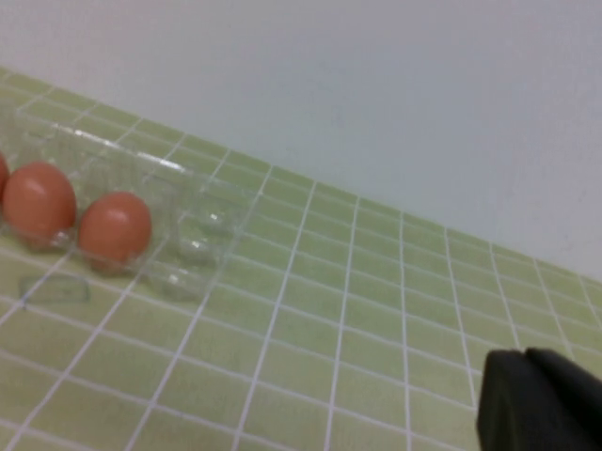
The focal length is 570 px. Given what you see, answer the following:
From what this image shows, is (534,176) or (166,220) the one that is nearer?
(166,220)

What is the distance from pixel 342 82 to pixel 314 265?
20.2 centimetres

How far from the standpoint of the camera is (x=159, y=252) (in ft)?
1.317

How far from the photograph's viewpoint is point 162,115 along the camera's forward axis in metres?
0.589

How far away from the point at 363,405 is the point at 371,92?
321mm

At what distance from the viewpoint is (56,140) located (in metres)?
0.485

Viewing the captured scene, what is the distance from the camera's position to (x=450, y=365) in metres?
0.408

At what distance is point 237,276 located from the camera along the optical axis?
410 mm

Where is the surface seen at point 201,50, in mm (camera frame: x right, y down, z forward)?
(-96, -184, 563)

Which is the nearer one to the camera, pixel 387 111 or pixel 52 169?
pixel 52 169

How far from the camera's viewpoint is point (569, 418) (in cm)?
8.8

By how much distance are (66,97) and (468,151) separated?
1.301 ft

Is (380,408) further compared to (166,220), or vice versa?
(166,220)

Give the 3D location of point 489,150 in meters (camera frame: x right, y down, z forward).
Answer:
(0.188, -0.086, 0.566)

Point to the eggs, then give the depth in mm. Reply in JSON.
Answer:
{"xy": [39, 201], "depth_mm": 349}

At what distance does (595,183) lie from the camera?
1.858ft

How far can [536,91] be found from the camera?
52.9 centimetres

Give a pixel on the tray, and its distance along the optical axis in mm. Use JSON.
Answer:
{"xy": [203, 225], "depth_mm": 449}

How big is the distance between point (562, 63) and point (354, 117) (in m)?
0.193
